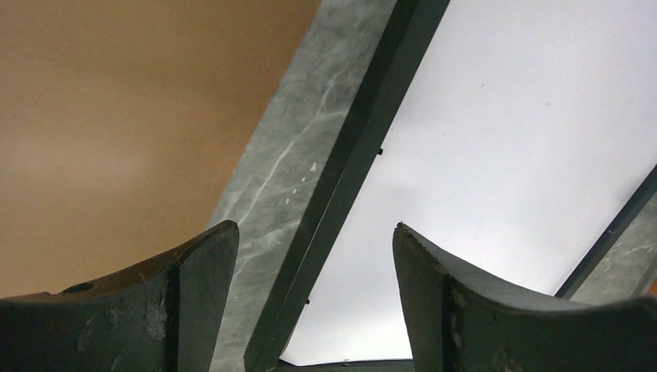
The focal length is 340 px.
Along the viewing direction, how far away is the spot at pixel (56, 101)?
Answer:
0.168m
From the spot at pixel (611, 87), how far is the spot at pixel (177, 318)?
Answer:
0.359m
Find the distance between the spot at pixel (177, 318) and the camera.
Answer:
0.089m
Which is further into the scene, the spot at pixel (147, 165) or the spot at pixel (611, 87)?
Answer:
The spot at pixel (611, 87)
